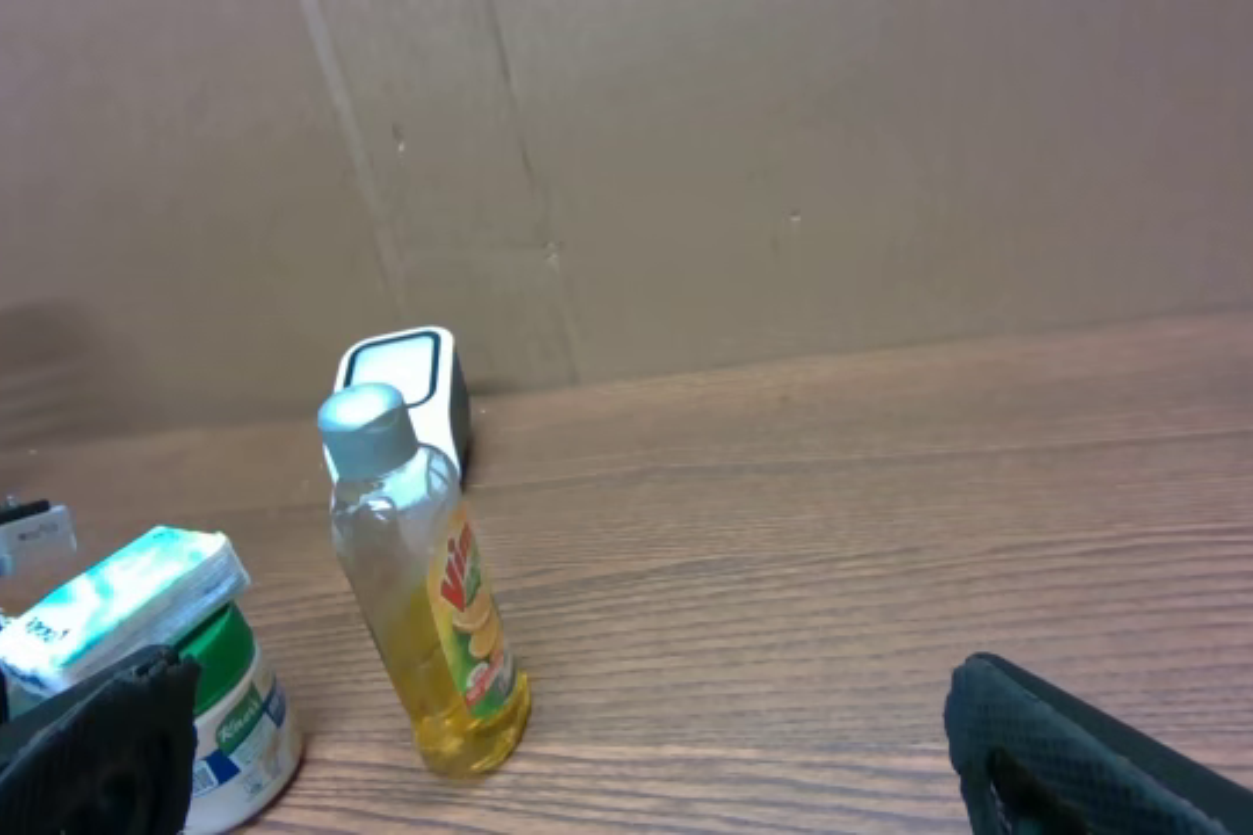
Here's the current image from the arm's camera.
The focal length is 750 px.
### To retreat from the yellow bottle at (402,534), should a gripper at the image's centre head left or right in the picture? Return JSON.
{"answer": "right"}

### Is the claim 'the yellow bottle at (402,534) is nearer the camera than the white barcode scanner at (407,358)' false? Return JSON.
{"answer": "no"}

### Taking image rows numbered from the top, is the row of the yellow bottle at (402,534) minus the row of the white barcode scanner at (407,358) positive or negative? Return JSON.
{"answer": "positive"}

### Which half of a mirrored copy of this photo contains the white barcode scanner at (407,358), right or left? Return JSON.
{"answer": "right"}

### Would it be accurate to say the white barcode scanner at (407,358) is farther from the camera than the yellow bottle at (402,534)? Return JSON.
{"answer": "yes"}

